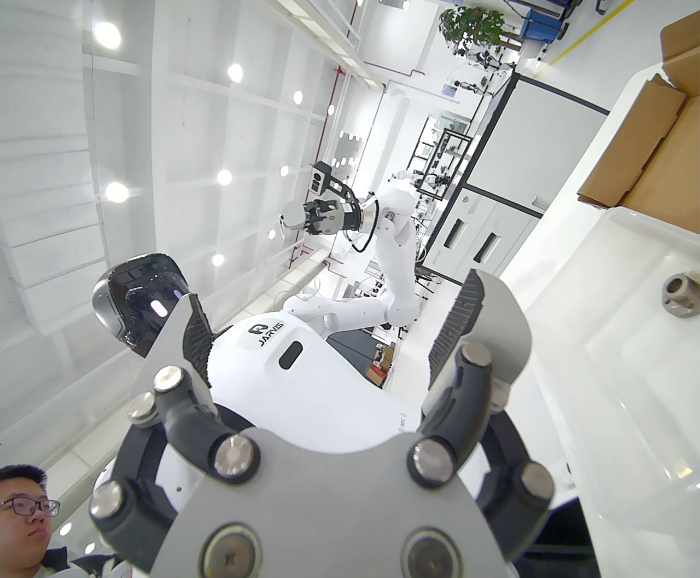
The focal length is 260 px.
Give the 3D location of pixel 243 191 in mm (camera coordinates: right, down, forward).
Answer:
(-1870, -1769, 5278)

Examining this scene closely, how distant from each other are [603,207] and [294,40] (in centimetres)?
618.4

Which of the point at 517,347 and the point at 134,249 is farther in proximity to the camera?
the point at 134,249

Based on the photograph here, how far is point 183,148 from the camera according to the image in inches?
153.90

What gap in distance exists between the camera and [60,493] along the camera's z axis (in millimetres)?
3886

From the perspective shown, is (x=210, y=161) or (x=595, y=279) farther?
(x=210, y=161)

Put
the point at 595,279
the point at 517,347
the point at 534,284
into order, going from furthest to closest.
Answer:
the point at 534,284, the point at 595,279, the point at 517,347

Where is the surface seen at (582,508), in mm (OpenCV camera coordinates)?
(301, 277, 280)

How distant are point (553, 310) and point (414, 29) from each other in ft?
23.440

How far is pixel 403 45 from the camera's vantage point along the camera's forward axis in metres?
5.342

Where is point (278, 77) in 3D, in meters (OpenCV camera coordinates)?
(-1.071, -3.763, 4.781)

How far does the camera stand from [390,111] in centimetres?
595.7

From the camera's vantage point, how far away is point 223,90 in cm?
396.7

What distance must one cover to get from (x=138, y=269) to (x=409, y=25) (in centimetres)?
723.9

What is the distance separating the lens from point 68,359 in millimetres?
4019

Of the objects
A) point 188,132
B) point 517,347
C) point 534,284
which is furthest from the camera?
point 188,132

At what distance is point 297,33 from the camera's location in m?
4.673

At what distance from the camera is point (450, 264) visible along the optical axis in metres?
1.067

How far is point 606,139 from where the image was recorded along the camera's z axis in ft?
1.735

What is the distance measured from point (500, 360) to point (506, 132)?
1.059 meters

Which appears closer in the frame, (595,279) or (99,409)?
(595,279)

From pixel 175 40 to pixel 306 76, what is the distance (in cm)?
287.2

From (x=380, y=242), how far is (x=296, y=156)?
619.2cm
